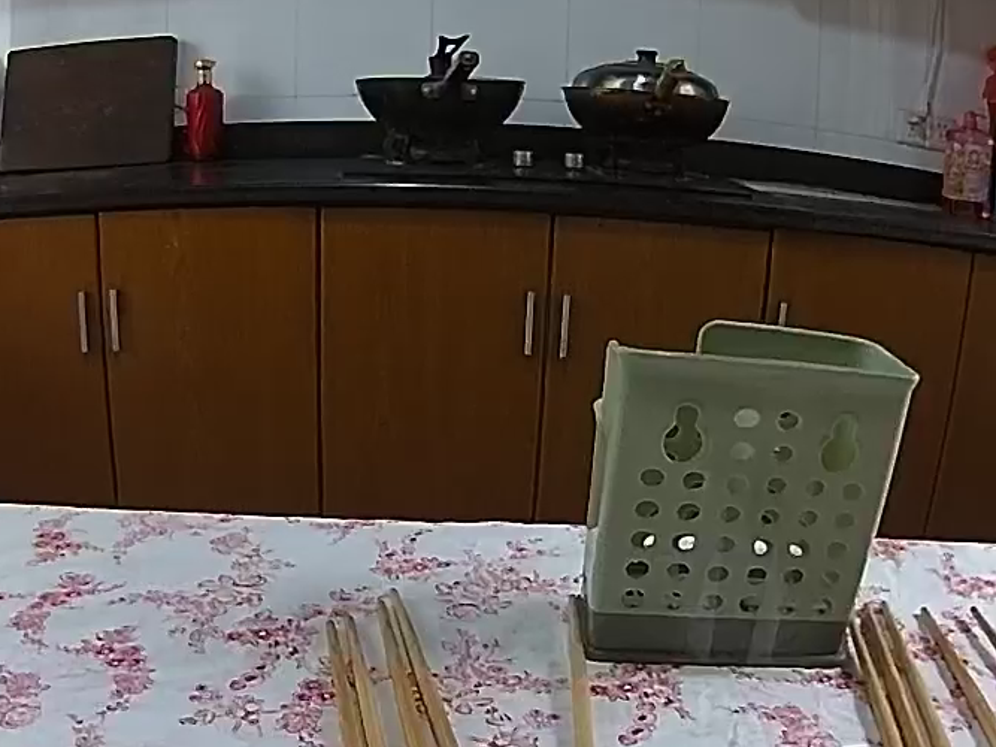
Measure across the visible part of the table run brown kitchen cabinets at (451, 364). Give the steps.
Real size ≈ 36.5 cm
Edges: (322, 363), (543, 366)
Apparent size = √((543 - 322)² + (366 - 363)²) = 221 px
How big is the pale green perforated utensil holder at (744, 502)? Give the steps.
Real size ≈ 14.9 cm
Edges: (732, 658), (763, 327)
Apparent size = √((763 - 732)² + (658 - 327)²) = 332 px
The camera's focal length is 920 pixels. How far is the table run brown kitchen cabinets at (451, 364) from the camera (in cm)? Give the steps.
Depth = focal length · real size / apparent size = 920 · 36.5 / 221 = 151.9 cm
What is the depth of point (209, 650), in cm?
39.5
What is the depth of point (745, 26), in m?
1.766
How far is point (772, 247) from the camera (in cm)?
142.0
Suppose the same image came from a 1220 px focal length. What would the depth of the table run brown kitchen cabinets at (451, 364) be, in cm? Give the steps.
Depth = focal length · real size / apparent size = 1220 · 36.5 / 221 = 201.5 cm
